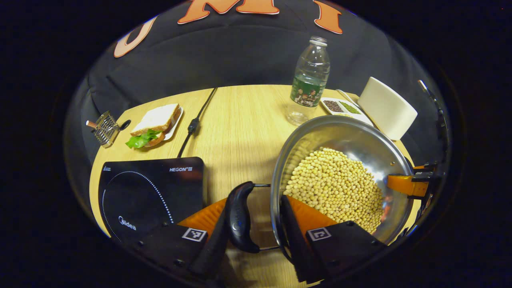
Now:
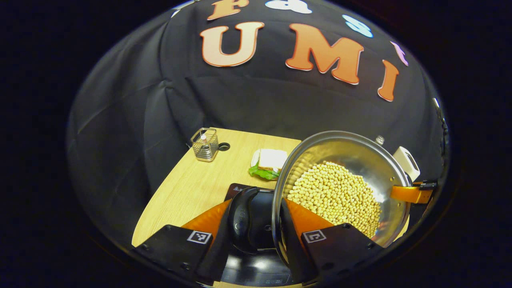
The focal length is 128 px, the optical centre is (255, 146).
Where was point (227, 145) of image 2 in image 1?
[129, 122]
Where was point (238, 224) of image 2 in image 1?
on the gripper
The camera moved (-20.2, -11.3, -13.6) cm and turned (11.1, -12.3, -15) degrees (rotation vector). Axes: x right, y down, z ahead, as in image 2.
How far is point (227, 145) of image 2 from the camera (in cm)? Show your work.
Same point in image 1: (129, 122)
Lens distortion: too large to triangulate
Depth by eye ≈ 49.2 cm
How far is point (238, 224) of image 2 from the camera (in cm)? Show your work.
Same point in image 1: it moves with the camera, so can't triangulate
Depth by eye ≈ 9.9 cm
